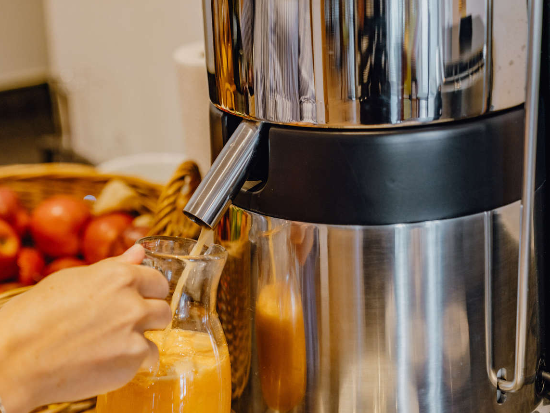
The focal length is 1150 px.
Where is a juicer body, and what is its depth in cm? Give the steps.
Pixel: (379, 345)
Edges: (221, 318), (534, 370)
Size in pixels = sqrt((534 - 221)**2 + (370 - 318)**2) = 317 px
Actual size ~ 21.6 cm
Depth = focal length * actual size / size in pixels = 1150 * 21.6 / 317 = 78.4 cm
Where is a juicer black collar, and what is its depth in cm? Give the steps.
Pixel: (383, 170)
Edges: (214, 154), (541, 168)
Size in pixels = sqrt((541 - 214)**2 + (168 - 154)**2) = 327 px
Actual size ~ 21.1 cm
Depth = focal length * actual size / size in pixels = 1150 * 21.1 / 327 = 74.2 cm
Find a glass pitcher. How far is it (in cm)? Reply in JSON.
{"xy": [181, 378], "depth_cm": 76.2}
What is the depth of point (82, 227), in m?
1.138
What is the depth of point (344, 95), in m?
0.725
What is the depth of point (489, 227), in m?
0.760
